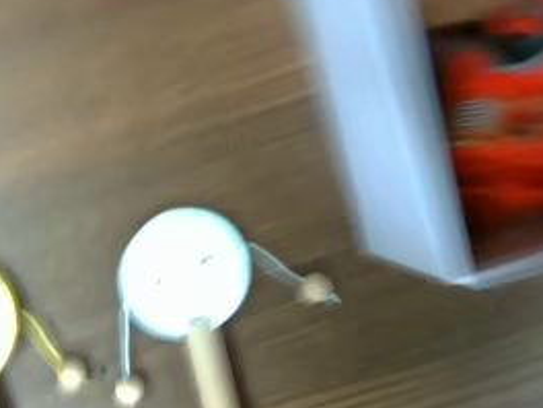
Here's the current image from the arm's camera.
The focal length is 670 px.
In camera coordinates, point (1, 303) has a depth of 256 millimeters.
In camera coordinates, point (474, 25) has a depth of 282 millimeters.
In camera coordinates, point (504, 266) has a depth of 196 millimeters.
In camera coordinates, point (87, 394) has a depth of 271 millimeters.
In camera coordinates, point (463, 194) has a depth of 248 millimeters.
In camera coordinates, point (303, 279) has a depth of 282 millimeters.
